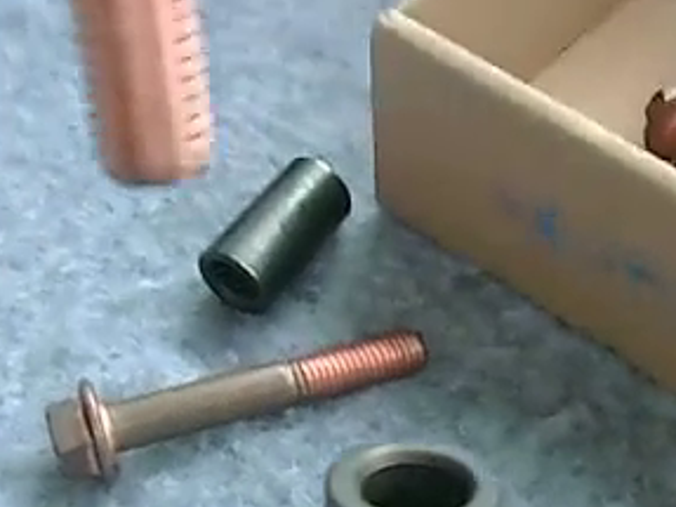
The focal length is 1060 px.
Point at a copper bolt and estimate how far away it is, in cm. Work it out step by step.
Position in the image: (93, 428)
Edges: (51, 437), (363, 388)
Size in the image = sqrt((363 - 51)^2 + (437 - 388)^2) = 316 px
Physical size: about 6.1 cm
Distance from the camera = focal length * physical size / size in the image = 1060 * 6.1 / 316 = 20.5 cm
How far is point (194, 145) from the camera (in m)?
0.085
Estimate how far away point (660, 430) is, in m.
0.220
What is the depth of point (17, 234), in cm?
24.1
